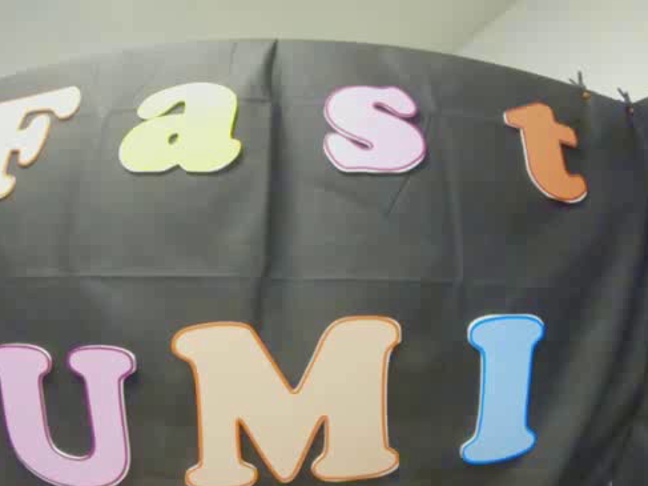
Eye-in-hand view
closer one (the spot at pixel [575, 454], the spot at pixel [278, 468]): spot at pixel [278, 468]
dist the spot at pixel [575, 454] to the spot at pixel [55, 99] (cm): 143.5
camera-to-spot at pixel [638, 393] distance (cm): 75.4
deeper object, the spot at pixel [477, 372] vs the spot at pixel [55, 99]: spot at pixel [55, 99]
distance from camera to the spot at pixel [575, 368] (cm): 73.9
